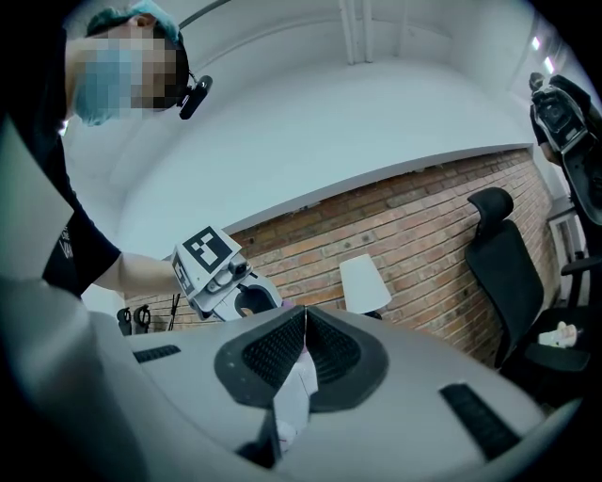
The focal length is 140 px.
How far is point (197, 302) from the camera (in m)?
0.147
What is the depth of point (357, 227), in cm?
61.4
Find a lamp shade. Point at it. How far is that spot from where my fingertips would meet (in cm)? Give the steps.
Where the fingertips would meet: at (295, 304), depth ≈ 10.7 cm
Lamp shade: at (362, 283), depth ≈ 41.8 cm
Forward = object depth − fingertip depth = 41.8 − 10.7 = 31.1 cm
Right of the fingertips ≈ 18.9 cm
Down from the fingertips ≈ 9.3 cm
Total distance = √(forward² + right² + down²) = √(31.1² + 18.9² + 9.3²) = 37.6 cm
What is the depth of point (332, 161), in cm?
56.3
